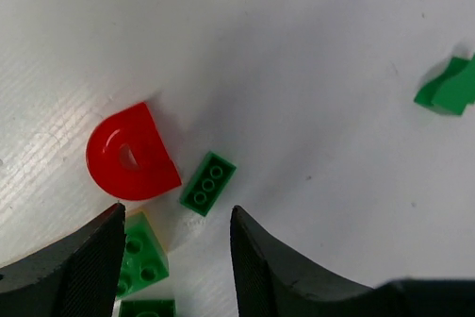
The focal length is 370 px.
With the gripper at the image centre, which of its sides is more likely to bump the red half-round brick near 131,153, left or right?
a: right b: left
-> b: left
To stack the red half-round brick near 131,153 on top of the green bar brick near 207,183, which way across the picture must the red half-round brick near 131,153 be moved, left or right?
a: left b: right
-> b: right
Starting from the centre of the picture, which direction leads toward the green square brick near 141,258, right or left?
a: left b: right
-> a: left
